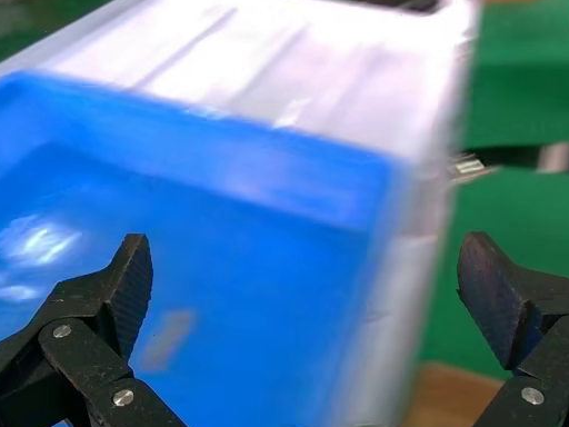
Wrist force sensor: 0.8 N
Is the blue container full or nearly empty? Nearly empty
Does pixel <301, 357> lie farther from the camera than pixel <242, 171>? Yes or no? no
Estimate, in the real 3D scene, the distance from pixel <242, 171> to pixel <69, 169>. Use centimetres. ~17.1 cm
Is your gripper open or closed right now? My gripper is open.
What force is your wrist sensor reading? My wrist force sensor reads 0.8 N.
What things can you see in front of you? I can see a blue container with a small greyish patch in it, a whitish ridged surface, green areas, a brown patch at the bottom and my black gripper fingers.
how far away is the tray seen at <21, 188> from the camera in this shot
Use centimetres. It's roughly 42.4 cm from the lens.
